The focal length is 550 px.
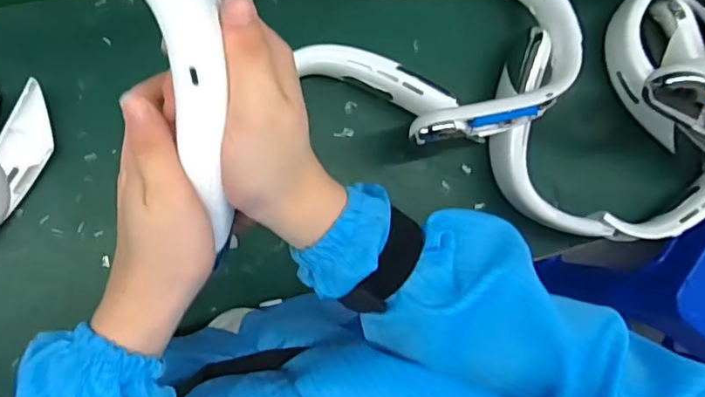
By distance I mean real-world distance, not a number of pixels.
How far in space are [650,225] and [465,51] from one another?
10.79 inches

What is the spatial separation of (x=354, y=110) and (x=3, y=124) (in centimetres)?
35.8

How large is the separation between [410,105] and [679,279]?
784 millimetres

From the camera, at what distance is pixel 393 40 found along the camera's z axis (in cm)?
62.4

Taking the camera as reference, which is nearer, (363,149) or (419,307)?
(419,307)

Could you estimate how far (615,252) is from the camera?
121.9 centimetres

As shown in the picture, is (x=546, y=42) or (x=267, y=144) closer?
(x=267, y=144)

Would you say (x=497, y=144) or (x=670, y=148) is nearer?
(x=497, y=144)

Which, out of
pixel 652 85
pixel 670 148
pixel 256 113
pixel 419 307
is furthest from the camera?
pixel 670 148

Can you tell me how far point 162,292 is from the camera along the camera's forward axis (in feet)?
0.847

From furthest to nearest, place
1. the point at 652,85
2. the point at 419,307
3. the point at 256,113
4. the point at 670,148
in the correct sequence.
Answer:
the point at 670,148 > the point at 652,85 > the point at 419,307 > the point at 256,113

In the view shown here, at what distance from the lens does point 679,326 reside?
1120mm

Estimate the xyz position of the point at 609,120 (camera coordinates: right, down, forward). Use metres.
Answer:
(0.297, -0.092, 0.693)

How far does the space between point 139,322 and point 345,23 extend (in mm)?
453

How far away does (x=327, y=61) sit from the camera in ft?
1.834

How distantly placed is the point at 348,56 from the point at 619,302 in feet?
3.020

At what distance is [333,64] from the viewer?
0.560m

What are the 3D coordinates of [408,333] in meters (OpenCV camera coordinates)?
(0.028, 0.071, 0.299)

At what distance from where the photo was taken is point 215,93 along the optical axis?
242 millimetres

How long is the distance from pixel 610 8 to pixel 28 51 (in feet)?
2.139

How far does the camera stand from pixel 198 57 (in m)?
0.234

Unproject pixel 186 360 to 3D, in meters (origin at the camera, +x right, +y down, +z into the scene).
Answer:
(-0.119, 0.116, 0.385)

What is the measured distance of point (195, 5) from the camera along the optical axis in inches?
9.05
